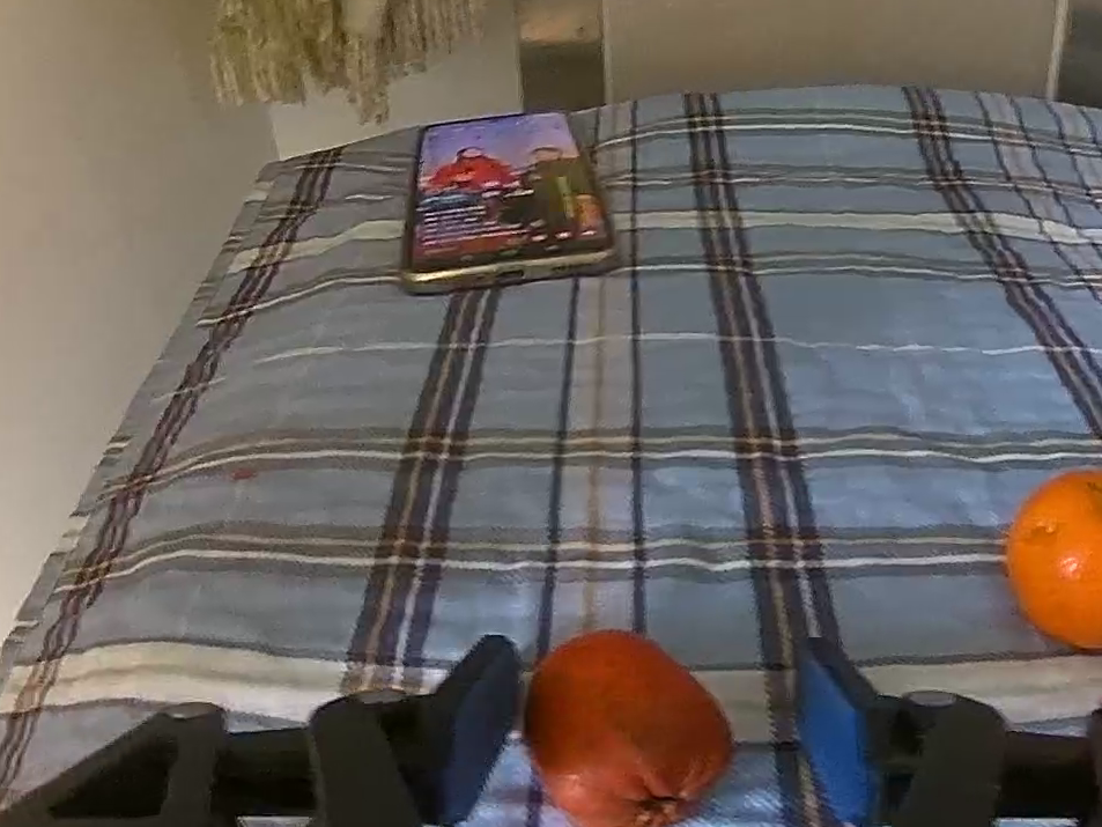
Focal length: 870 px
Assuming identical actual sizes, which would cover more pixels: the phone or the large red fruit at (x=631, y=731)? the large red fruit
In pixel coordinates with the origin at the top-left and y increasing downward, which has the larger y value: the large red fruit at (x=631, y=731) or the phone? the large red fruit
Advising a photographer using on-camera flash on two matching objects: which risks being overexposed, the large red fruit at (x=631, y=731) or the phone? the large red fruit
